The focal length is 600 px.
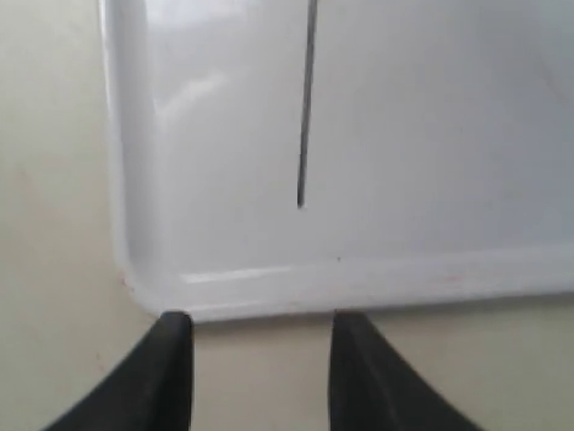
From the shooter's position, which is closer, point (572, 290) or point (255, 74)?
point (572, 290)

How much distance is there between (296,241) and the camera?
257 millimetres

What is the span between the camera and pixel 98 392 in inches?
3.38

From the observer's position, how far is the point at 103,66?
277 mm

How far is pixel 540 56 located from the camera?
0.25 m

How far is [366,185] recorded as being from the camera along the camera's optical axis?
0.26 m

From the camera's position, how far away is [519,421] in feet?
0.79

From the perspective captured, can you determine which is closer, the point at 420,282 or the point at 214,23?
the point at 420,282

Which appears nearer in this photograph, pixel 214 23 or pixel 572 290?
pixel 572 290

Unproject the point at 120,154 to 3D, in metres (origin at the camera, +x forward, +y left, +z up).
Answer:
(0.264, 0.074, 0.027)

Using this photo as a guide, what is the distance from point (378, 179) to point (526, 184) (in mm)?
59

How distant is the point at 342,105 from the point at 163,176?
0.280 ft

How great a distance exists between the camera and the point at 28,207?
27.4 cm

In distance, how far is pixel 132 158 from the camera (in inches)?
10.53

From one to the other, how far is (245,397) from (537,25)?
0.646ft

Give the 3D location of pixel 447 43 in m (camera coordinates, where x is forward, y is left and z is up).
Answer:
(0.258, -0.068, 0.073)

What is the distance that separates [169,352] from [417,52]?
7.92 inches

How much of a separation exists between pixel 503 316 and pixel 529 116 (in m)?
0.08

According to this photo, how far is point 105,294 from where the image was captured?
266 mm

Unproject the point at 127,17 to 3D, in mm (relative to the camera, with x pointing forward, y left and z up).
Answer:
(276, 74, 92)

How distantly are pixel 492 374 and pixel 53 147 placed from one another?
213 mm
